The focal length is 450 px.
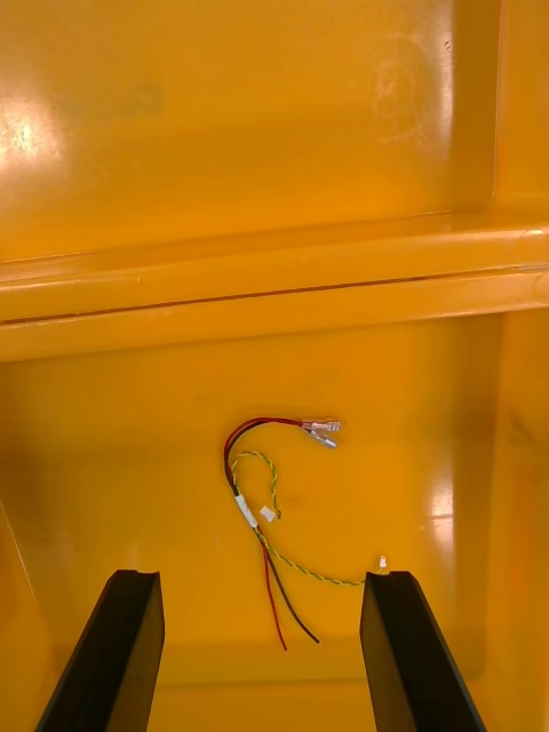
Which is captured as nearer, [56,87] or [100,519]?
[56,87]

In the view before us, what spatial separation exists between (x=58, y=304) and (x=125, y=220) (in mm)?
70

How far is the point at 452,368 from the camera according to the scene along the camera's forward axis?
0.24 metres

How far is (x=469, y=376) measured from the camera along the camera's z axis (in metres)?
0.24

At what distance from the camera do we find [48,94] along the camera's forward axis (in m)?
0.21

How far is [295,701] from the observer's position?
0.32m

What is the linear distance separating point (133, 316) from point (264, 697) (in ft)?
0.99

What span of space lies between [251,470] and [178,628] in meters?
0.14

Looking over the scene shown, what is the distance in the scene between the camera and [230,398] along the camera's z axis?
25.4 centimetres

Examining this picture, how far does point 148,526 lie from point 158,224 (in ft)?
0.60

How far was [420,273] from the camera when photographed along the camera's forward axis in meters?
0.17

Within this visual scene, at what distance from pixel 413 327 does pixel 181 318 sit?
5.01 inches

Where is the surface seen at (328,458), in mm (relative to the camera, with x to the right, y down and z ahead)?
(37, 54, 264)

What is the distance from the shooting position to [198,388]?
25.3 cm

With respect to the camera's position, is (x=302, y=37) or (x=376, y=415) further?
(x=376, y=415)

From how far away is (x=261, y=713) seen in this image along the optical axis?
12.42 inches

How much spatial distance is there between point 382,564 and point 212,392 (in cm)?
15.6

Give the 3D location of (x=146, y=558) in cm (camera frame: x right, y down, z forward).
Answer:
(-7.7, 12.6, 29.3)

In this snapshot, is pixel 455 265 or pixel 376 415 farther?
pixel 376 415

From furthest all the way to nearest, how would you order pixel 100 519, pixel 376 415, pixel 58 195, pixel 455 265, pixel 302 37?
pixel 100 519 > pixel 376 415 > pixel 58 195 > pixel 302 37 > pixel 455 265

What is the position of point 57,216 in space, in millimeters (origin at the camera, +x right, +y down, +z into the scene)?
(-103, -74, 224)

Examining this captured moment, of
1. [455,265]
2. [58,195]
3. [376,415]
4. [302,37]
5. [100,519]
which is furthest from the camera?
[100,519]

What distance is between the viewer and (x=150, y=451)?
0.27 m
